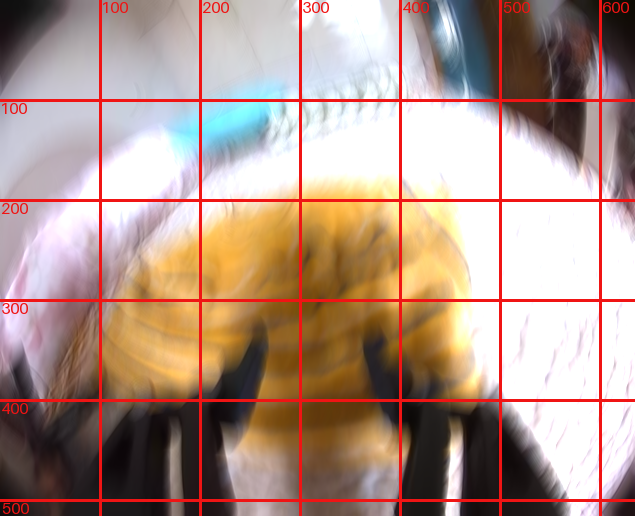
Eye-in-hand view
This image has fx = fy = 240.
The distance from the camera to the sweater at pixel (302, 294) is 171 mm.
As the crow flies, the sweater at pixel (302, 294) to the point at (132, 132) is 2060 mm.
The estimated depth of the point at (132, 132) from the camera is 1246 mm.
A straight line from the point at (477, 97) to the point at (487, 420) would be 3542 mm long.
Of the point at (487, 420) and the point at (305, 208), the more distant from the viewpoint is the point at (305, 208).
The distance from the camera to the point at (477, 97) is 1914 mm.
